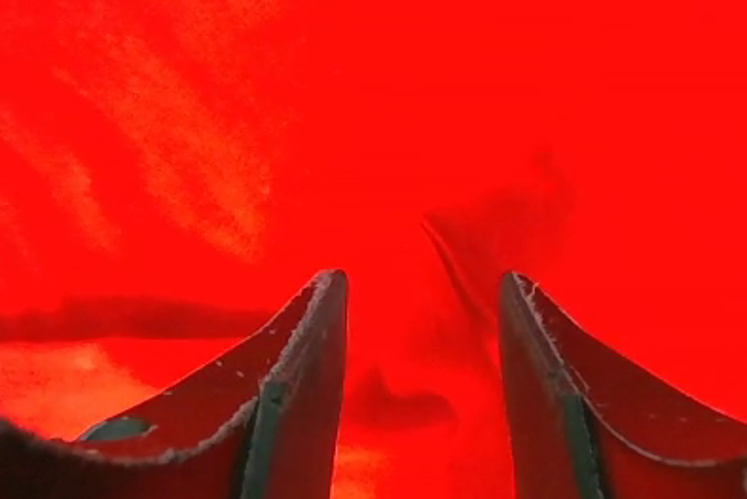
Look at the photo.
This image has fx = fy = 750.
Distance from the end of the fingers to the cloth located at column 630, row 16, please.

About 2.9 inches.

